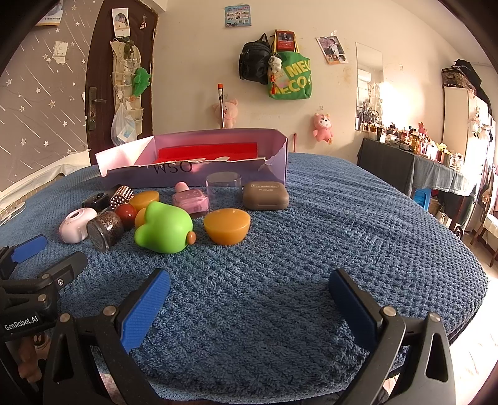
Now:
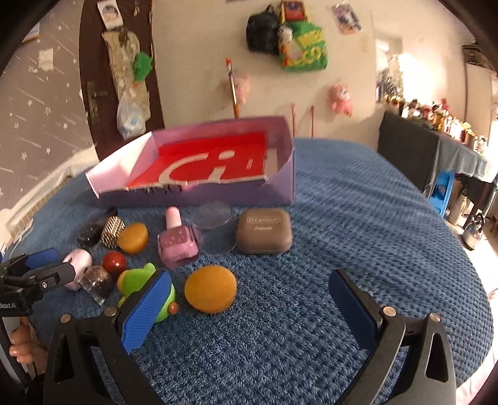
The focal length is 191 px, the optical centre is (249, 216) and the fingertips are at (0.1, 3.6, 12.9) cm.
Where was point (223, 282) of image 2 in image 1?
[239, 215]
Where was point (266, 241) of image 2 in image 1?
[269, 198]
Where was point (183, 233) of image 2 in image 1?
[197, 192]
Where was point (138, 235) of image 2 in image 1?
[150, 196]
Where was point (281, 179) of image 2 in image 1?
[277, 162]
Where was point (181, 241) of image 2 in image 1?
[196, 196]
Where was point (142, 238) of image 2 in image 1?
[154, 199]
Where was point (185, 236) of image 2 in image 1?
[199, 193]
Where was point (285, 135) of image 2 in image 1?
[275, 141]
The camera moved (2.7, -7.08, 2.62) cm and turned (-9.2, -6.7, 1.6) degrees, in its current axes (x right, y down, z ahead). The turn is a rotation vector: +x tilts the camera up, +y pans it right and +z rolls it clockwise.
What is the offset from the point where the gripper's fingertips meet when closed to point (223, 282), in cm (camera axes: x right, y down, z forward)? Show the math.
Match in image 1: (239, 215)
Lens distortion: small
Without the rotation = (239, 215) rotated by (9.2, 6.7, -1.6) degrees = (261, 184)
Disparity in y = 184 - 282 = -98 px
Pixels from centre = 184 - 216 = -32 px
Depth = (focal length × move down - pixels from centre × move ahead) / disparity = (191 × (-7.08) - (-32) × 2.62) / (-98) = (-1352.28 - (-83.84)) / (-98) = -1268.44 / (-98) = 12.9 cm
Right of the camera ≈ -1.9 cm
Down from the camera ≈ 4.7 cm
Offset = (right, down, depth) - fingertips = (-1.9, 4.7, 12.9) - (0.1, 3.6, 12.9) = (-2.0, 1.1, 0.0) cm
Between the fingers? maybe
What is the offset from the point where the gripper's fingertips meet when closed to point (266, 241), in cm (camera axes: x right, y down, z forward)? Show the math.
Match in image 1: (269, 198)
Lens distortion: small
Without the rotation = (269, 198) rotated by (9.2, 6.7, -1.6) degrees = (292, 165)
Disparity in y = 165 - 241 = -76 px
Pixels from centre = 165 - 216 = -51 px
Depth = (focal length × move down - pixels from centre × move ahead) / disparity = (191 × (-7.08) - (-51) × 2.62) / (-76) = (-1352.28 - (-133.62)) / (-76) = -1218.66 / (-76) = 16.0 cm
Right of the camera = (x - centre x) × depth / focal length = (266 - 249) × 16.0 / 191 = 1.4 cm
Down from the camera = (y - centre y) × depth / focal length = (241 - 216) × 16.0 / 191 = 2.1 cm
Offset = (right, down, depth) - fingertips = (1.4, 2.1, 16.0) - (0.1, 3.6, 12.9) = (1.3, -1.5, 3.1) cm
Between the fingers? no
